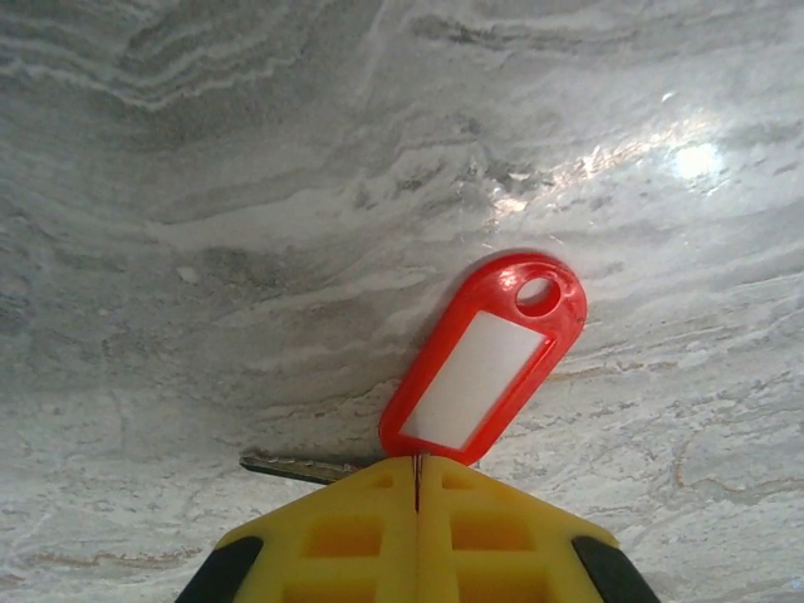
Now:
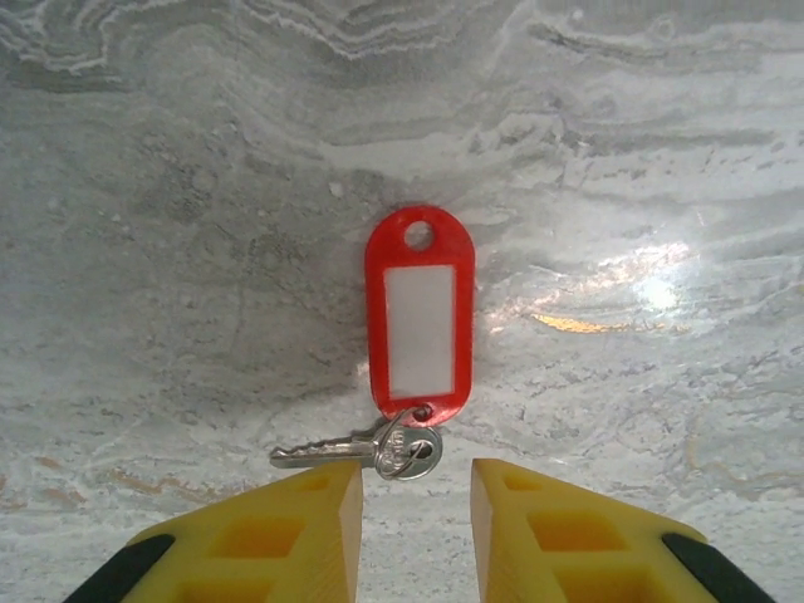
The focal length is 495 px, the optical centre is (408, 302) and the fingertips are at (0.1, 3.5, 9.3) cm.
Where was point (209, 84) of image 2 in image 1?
out of view
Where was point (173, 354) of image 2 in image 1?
[59, 457]
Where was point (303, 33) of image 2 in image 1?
[69, 83]
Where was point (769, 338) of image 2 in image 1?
[779, 361]
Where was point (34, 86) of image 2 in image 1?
out of view
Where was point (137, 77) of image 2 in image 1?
out of view
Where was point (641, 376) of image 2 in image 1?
[617, 414]
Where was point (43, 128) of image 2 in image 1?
out of view
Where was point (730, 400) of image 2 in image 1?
[727, 423]
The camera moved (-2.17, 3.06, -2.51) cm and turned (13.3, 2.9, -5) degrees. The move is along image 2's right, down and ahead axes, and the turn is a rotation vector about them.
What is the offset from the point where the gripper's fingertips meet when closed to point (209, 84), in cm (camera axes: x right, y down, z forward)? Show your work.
Match in image 1: out of view, so can't triangulate
Depth by eye ≈ 8.4 cm
Right of the camera = (x - centre x) × depth / focal length = (209 - 408) × 8.4 / 495 = -3.4 cm
Down from the camera = (y - centre y) × depth / focal length = (84 - 302) × 8.4 / 495 = -3.7 cm
Offset = (right, down, depth) - fingertips = (-3.4, -3.7, 8.4) - (0.1, 3.5, 9.3) = (-3.5, -7.2, -0.9) cm
Would closing now pinch that exact spot? no
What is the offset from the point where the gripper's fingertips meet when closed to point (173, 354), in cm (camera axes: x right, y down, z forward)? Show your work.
Match in image 1: (59, 457)
Lens distortion: small
Corrected for the turn = (59, 457) rotated by (-13.3, -2.9, 5) degrees = (-39, 567)
Shift in y = 567 - 354 = 213 px
Pixels from centre = 567 - 302 = 265 px
Depth = (focal length × move down - pixels from centre × move ahead) / shift = (495 × 3.06 - 265 × (-2.51)) / 213 = (1514.7 - (-665.15)) / 213 = 2179.85 / 213 = 10.2 cm
Right of the camera = (x - centre x) × depth / focal length = (173 - 408) × 10.2 / 495 = -4.8 cm
Down from the camera = (y - centre y) × depth / focal length = (354 - 302) × 10.2 / 495 = 1.1 cm
Offset = (right, down, depth) - fingertips = (-4.8, 1.1, 10.2) - (0.1, 3.5, 9.3) = (-4.9, -2.4, 0.9) cm
Would closing now pinch that exact spot? no
